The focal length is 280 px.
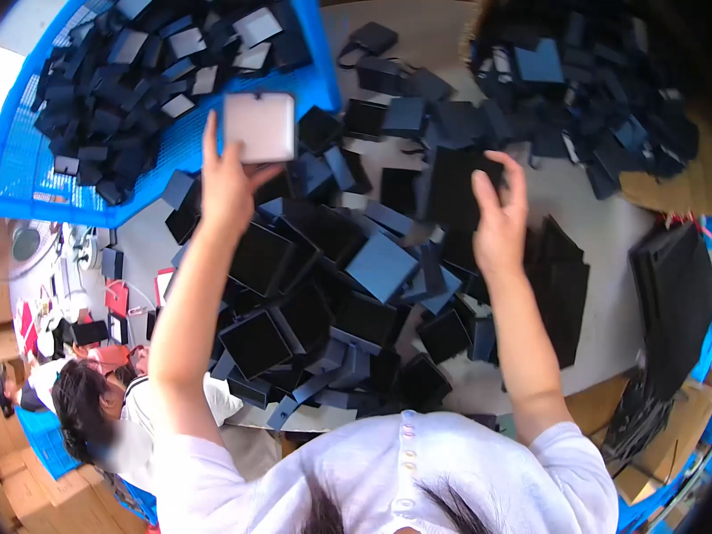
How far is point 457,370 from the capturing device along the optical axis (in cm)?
55.2

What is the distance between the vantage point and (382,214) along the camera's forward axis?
0.488m

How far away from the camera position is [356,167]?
56.0 centimetres

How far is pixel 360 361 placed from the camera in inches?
16.67

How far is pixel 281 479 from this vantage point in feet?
0.638

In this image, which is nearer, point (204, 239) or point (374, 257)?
point (204, 239)

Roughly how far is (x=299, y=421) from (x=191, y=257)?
0.574 metres

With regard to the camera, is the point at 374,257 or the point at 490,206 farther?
the point at 374,257

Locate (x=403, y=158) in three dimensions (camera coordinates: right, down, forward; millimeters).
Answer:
(100, -224, 534)

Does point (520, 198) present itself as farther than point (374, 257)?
No

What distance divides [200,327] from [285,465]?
17.6cm

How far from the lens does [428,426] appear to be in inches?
10.76

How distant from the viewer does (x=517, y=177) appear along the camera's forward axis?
0.255 metres

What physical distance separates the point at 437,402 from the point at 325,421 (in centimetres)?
26.2

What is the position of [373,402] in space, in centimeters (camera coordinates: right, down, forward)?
(3.5, 26.2, 48.8)

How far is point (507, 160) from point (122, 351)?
3.576 feet

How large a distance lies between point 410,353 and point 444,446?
1.141ft

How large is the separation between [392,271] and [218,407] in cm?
50.4

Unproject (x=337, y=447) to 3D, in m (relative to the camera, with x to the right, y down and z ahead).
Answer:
(-0.017, 0.182, 0.235)

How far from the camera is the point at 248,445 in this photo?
24.79 inches

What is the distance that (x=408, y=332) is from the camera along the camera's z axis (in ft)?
1.872
